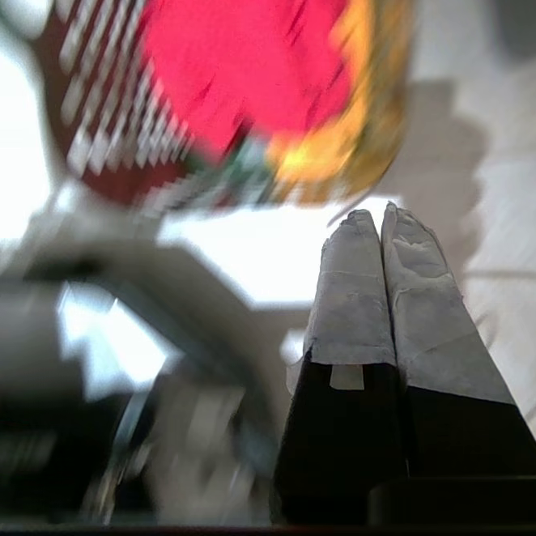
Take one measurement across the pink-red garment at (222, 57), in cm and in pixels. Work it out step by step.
True size ~ 20.0 cm
Edge pixels: (145, 57), (342, 57)
Size in the image = 342 - 145 = 197 px
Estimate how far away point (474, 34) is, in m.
0.670
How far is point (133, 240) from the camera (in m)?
0.697
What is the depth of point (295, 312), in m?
0.704
